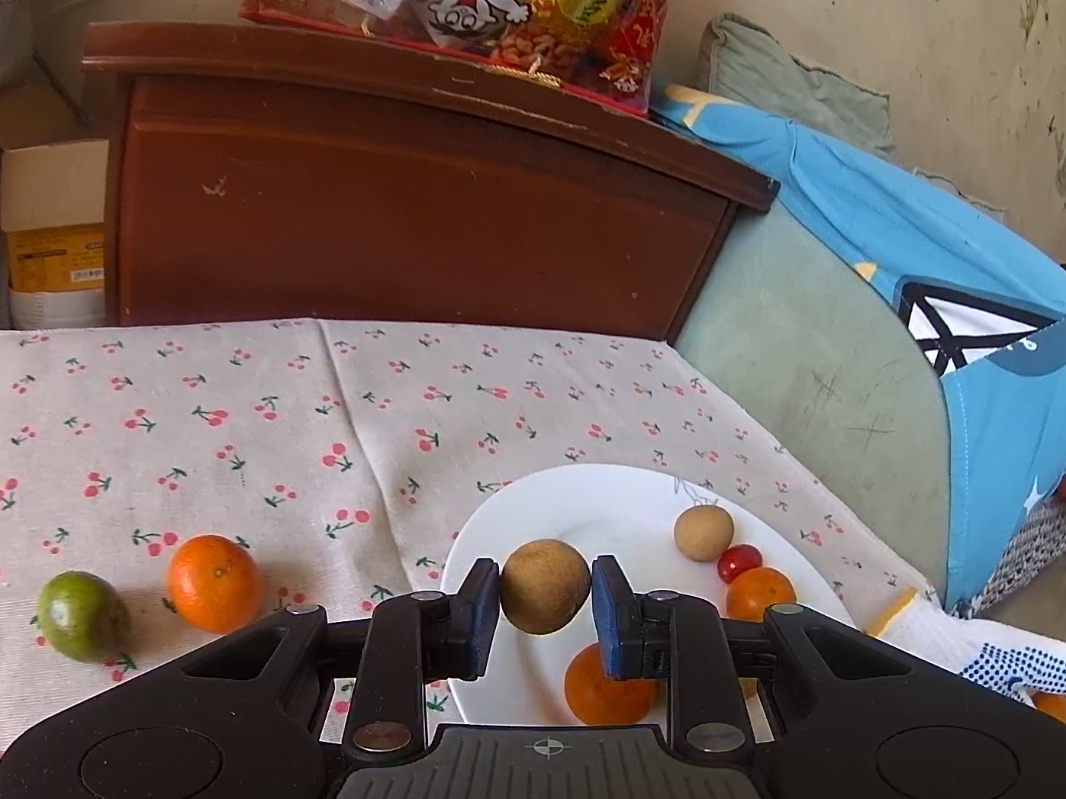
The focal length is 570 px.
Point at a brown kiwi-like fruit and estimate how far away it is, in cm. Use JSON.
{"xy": [547, 579], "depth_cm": 14.0}
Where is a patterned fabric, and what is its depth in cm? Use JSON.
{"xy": [339, 448], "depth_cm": 24.8}
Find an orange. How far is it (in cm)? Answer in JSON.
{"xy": [216, 586], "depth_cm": 15.1}
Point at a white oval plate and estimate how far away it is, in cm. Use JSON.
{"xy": [615, 510], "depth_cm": 27.3}
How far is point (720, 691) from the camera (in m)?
0.070
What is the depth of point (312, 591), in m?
0.188
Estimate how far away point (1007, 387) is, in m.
0.257
